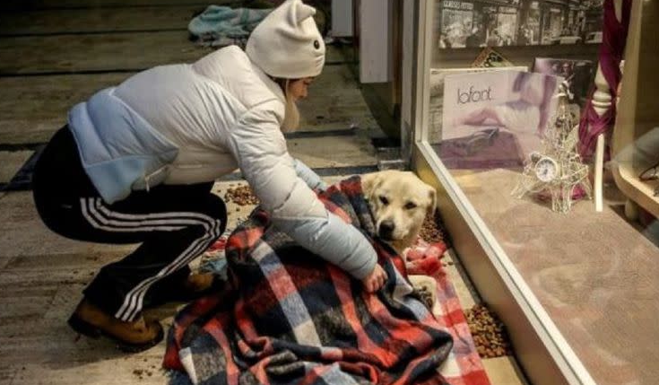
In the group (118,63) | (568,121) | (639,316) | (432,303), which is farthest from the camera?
(118,63)

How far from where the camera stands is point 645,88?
1655mm

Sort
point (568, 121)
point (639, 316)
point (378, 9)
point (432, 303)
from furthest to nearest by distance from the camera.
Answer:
point (378, 9), point (568, 121), point (432, 303), point (639, 316)

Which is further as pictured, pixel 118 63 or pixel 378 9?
pixel 118 63

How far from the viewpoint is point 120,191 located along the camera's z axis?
1401 mm

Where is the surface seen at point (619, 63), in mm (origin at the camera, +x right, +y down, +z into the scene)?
(775, -345, 1847)

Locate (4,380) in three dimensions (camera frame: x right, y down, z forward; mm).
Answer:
(-690, 398, 1473)

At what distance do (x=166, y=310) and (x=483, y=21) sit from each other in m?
1.22

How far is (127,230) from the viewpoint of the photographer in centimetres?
150

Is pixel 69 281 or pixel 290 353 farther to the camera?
pixel 69 281

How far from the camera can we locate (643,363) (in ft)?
4.03

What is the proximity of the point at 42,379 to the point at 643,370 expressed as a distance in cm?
120

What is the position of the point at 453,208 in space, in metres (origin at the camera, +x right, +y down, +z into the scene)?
(0.35, 0.05, 1.96)

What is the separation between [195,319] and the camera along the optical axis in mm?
1547

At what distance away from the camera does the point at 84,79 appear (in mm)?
3637

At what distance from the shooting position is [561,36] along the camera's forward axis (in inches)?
77.9

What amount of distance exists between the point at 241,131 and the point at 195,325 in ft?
1.52

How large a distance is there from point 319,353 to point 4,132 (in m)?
2.10

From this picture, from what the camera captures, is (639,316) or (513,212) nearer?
(639,316)

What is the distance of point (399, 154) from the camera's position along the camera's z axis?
8.29ft

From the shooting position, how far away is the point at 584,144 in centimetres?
190

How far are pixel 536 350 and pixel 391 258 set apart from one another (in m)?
0.38

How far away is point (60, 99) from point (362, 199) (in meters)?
2.18
